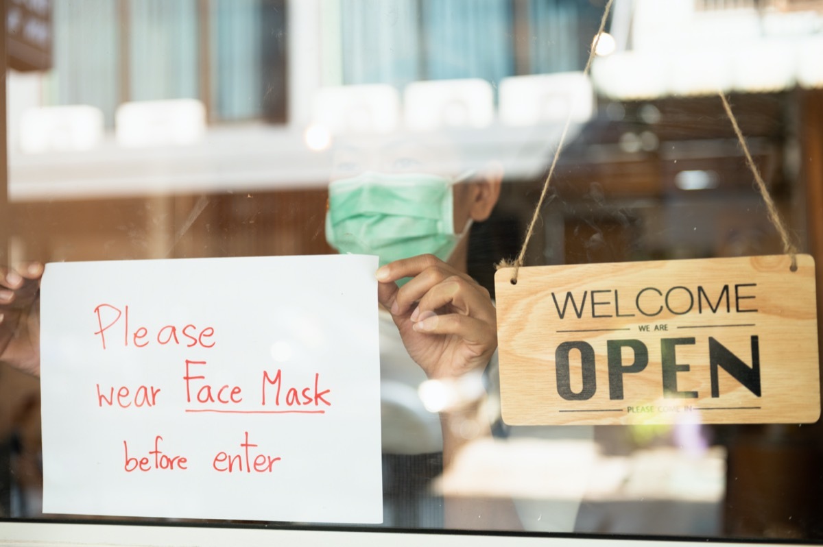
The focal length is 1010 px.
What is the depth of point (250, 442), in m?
0.879
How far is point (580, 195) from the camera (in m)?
0.861
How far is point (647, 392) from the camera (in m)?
0.829
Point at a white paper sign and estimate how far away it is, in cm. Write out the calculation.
Pixel: (213, 388)
Edge pixels: (42, 383), (378, 393)
Span in the image = √((378 − 42)² + (393 − 383)²) = 336 px
Actual span ≈ 29.5 cm
Distance = focal length × actual span / span in the image = 1010 × 29.5 / 336 = 88.7 cm
